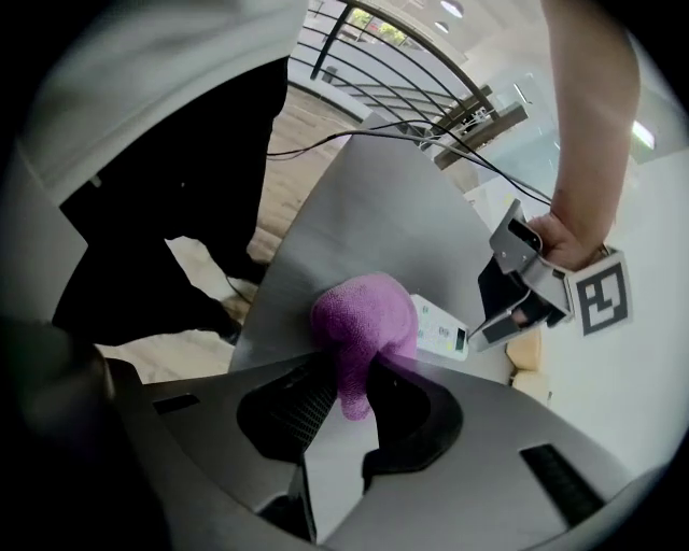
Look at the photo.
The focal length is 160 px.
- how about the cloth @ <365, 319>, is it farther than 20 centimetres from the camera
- Nope
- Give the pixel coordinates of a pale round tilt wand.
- Pale round tilt wand not visible
